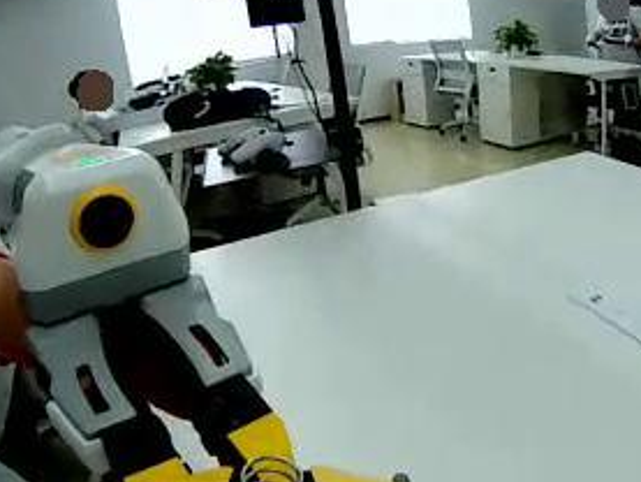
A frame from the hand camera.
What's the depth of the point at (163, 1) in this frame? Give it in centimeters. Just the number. 403.7
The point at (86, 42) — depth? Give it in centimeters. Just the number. 392.7
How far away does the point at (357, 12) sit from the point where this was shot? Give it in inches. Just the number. 186.4
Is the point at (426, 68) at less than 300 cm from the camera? nope
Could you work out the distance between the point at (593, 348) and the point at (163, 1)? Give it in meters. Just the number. 4.630
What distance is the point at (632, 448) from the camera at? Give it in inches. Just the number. 13.6
